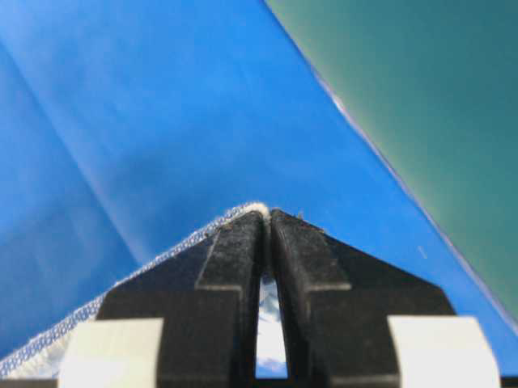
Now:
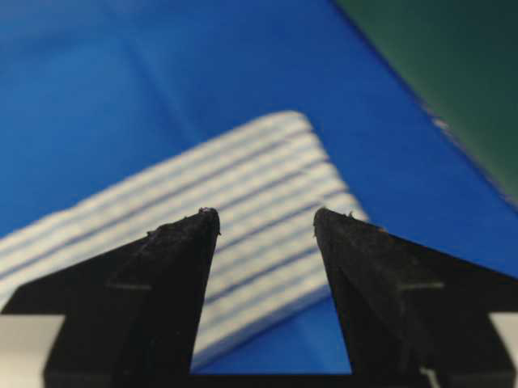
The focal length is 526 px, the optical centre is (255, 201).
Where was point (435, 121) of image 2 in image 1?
[333, 99]
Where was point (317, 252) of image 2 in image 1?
hidden
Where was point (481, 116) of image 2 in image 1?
[383, 90]
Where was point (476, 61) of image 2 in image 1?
[379, 21]
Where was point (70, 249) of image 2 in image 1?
out of view
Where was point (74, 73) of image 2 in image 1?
out of view
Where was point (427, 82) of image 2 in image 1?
[326, 48]
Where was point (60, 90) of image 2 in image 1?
out of view
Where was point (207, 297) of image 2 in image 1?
hidden
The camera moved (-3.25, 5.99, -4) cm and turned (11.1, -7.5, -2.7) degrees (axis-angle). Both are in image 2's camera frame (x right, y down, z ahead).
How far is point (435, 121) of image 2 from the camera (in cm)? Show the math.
Same point in image 1: (333, 99)
Lens distortion: small
Corrected for the turn = (333, 99) rotated by (-11.1, 7.5, 2.7) degrees = (406, 206)
Disparity in y = 206 - 121 = 85 px
Pixels from centre = 206 - 201 = 5 px
Depth = (focal length * move down - pixels from centre * move ahead) / disparity = (526 * 5.99 - 5 * (-4)) / 85 = (3150.74 - (-20)) / 85 = 3170.74 / 85 = 37.3 cm
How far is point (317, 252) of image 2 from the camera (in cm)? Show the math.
Same point in image 1: hidden, so can't triangulate
Estimated depth ~ 33.4 cm
